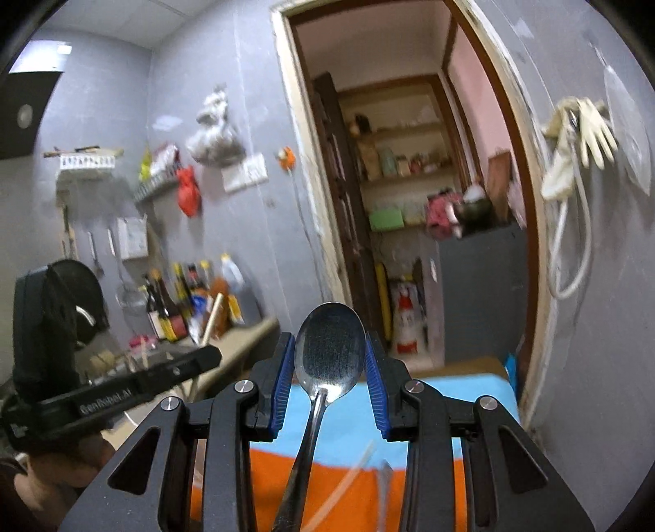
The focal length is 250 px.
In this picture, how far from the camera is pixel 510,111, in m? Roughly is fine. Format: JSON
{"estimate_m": 0.52}
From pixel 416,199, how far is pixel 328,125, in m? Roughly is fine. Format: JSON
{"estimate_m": 0.92}
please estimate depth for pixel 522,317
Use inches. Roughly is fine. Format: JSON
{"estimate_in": 37}
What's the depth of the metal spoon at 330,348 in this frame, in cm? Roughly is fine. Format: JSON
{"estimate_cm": 11}
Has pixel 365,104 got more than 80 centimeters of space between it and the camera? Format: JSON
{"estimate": true}
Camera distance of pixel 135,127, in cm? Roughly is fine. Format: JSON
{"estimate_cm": 78}
